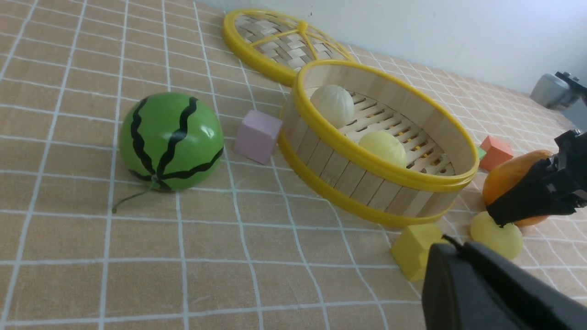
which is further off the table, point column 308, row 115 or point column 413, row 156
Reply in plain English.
It's point column 308, row 115.
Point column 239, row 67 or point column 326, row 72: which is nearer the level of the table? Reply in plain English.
It's point column 239, row 67.
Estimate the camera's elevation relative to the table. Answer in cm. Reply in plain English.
The camera is at 23.8 centimeters.
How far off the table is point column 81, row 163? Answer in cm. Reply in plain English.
It's 0.0 centimeters up.
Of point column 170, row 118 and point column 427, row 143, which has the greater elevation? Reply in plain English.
Point column 170, row 118 is higher.
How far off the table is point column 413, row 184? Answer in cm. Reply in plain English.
Its height is 5.4 centimeters.
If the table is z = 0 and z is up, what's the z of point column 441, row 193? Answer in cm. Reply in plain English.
It's 4.9 centimeters up.
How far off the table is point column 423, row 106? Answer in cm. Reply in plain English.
It's 5.5 centimeters up.
